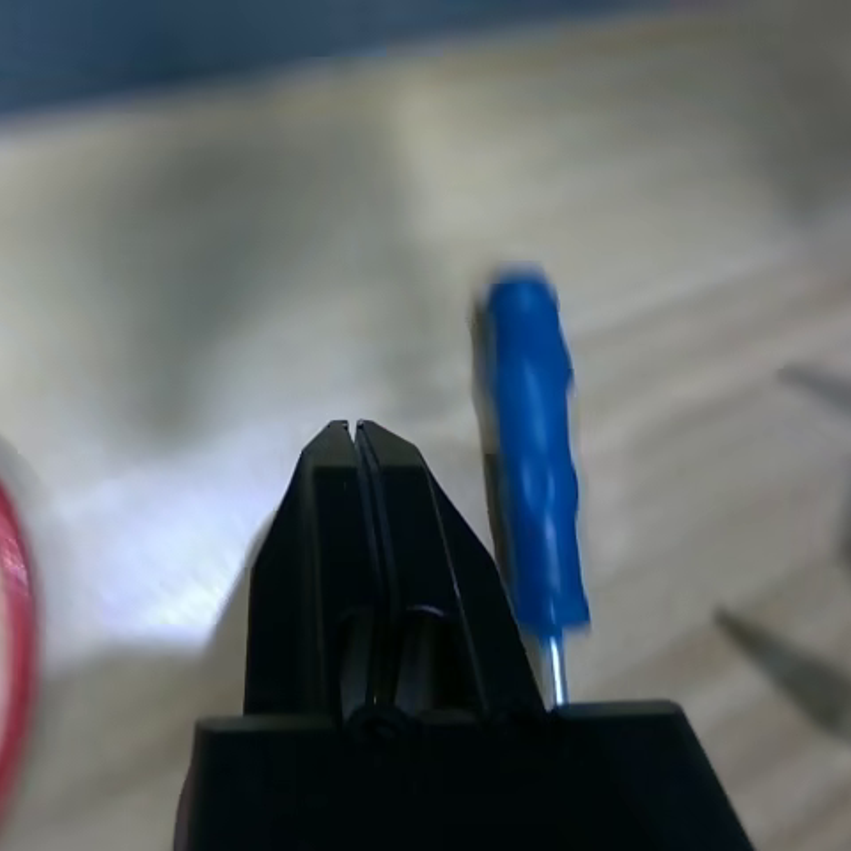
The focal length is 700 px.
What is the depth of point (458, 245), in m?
0.20
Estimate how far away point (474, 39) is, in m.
0.23
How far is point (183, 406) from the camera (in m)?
0.17
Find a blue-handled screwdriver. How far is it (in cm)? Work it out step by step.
Location: (529, 371)
Edge pixels: (503, 489), (577, 484)
Size in pixels = √((577 − 503)² + (489 − 484)²) = 74 px
Actual size ≈ 1.8 cm
Depth = focal length × actual size / size in pixels = 700 × 1.8 / 74 = 17.0 cm
